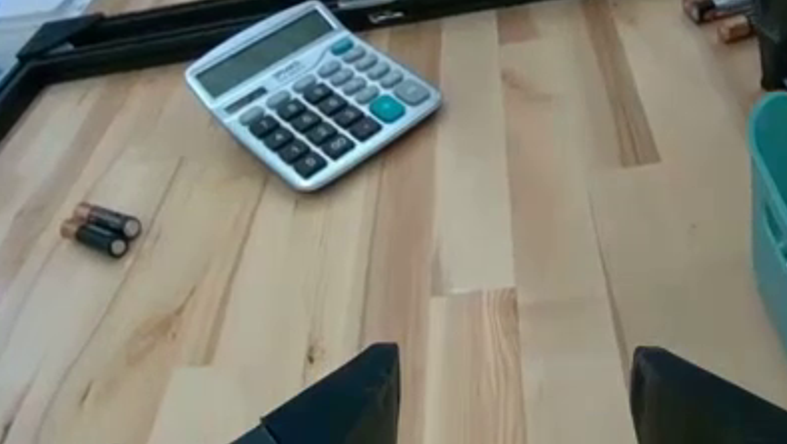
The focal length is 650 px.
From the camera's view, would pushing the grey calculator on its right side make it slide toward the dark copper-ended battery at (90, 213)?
yes
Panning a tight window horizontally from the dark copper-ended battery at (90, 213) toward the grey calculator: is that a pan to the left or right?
right
